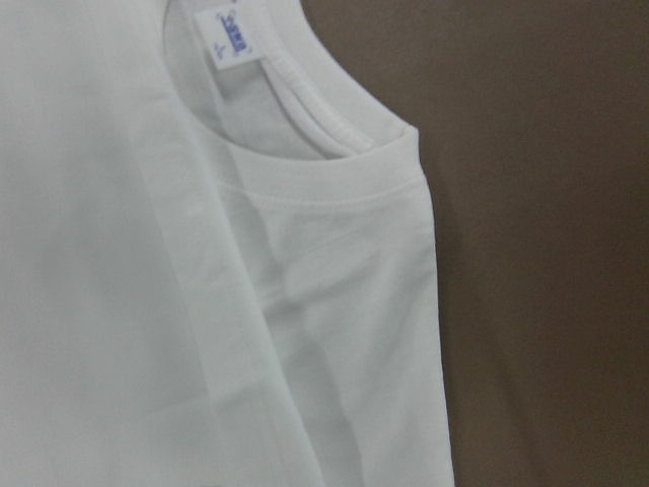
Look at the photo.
The Euclidean distance from the surface at (x=565, y=30) to the surface at (x=499, y=363) measures sixteen centimetres.
The segment joining the surface at (x=434, y=202) and the surface at (x=37, y=32) has a length of twenty-two centimetres.
The camera is separated from the surface at (x=509, y=207) by twenty-two centimetres.
Measured in 3D, the distance from the surface at (x=509, y=207) to the surface at (x=476, y=187) is two centimetres.
